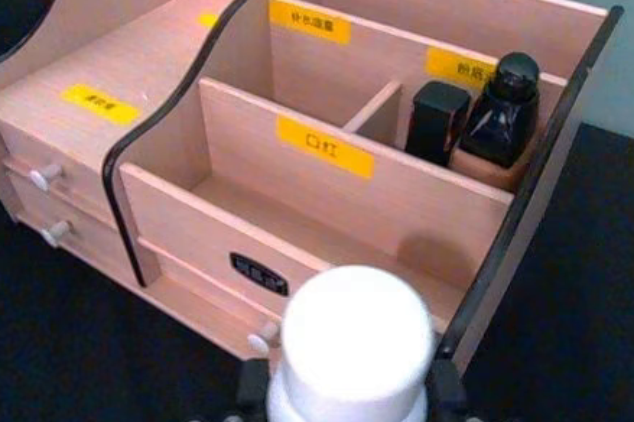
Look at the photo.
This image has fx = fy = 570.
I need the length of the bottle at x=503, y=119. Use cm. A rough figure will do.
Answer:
4 centimeters
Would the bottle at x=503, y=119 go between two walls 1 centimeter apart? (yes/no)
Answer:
no
